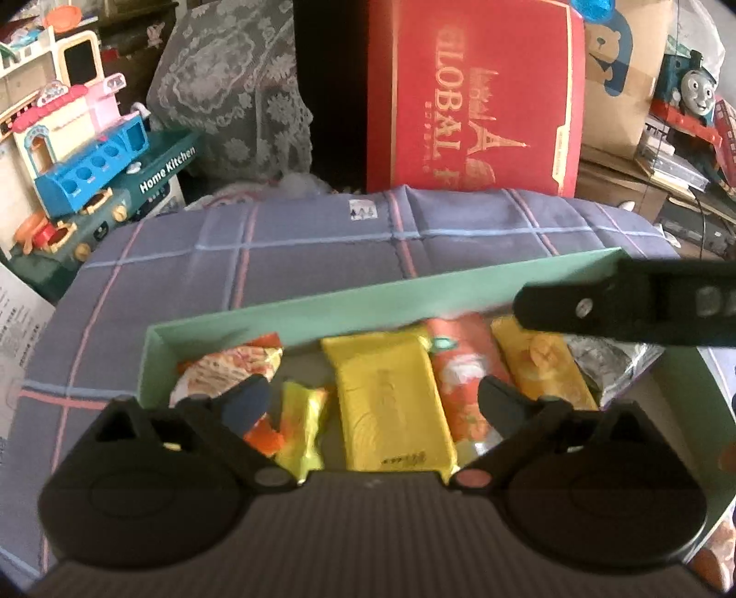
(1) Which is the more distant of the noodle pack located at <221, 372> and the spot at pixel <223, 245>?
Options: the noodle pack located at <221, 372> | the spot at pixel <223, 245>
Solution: the spot at pixel <223, 245>
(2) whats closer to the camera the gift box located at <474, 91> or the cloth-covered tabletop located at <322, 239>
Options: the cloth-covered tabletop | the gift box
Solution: the cloth-covered tabletop
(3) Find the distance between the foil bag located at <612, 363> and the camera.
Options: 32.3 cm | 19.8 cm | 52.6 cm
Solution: 19.8 cm
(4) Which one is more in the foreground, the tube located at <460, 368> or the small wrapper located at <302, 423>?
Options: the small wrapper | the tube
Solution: the small wrapper
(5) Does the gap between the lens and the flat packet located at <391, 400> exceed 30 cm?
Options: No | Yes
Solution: No
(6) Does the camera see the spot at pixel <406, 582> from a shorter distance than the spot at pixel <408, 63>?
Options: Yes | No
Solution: Yes
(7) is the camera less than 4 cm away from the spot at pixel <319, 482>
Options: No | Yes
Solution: No
